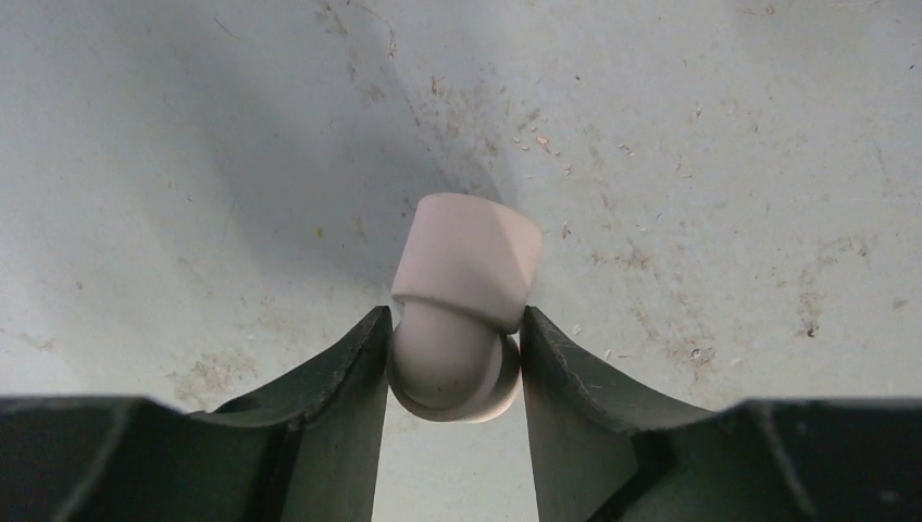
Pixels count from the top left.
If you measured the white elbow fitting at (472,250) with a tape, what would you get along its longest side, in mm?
60
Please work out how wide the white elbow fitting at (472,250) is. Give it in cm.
3.5
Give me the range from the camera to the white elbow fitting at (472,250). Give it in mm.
124
